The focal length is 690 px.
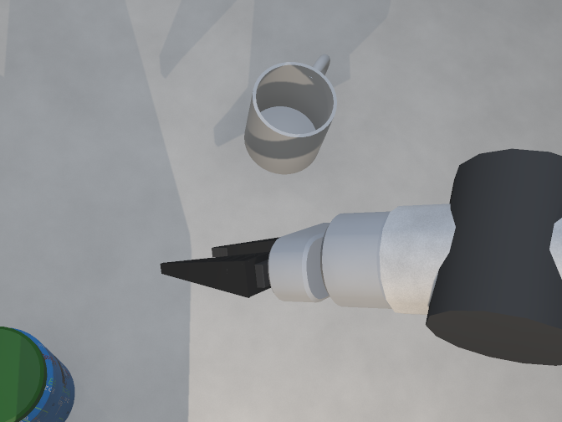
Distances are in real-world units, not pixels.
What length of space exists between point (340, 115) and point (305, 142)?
10.5 centimetres

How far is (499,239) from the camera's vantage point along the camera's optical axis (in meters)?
0.353

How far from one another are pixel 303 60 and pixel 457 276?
15.55 inches

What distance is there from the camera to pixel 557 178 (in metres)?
0.362

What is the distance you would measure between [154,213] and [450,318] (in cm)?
33.2

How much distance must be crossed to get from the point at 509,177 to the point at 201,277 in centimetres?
20.4

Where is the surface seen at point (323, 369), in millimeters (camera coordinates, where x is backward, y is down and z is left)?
(-593, 136, -36)

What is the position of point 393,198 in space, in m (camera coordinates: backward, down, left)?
(-0.660, -0.012, -0.108)

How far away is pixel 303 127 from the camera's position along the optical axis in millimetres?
669

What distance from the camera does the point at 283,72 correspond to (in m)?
0.614

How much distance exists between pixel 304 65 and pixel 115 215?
0.702ft

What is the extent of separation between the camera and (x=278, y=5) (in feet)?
2.362

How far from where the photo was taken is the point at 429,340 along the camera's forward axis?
615 millimetres

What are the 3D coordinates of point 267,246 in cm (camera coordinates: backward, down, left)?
(-51.3, 2.6, 1.0)

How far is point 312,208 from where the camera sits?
2.113 ft

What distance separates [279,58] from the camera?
27.46 inches

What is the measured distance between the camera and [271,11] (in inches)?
28.19
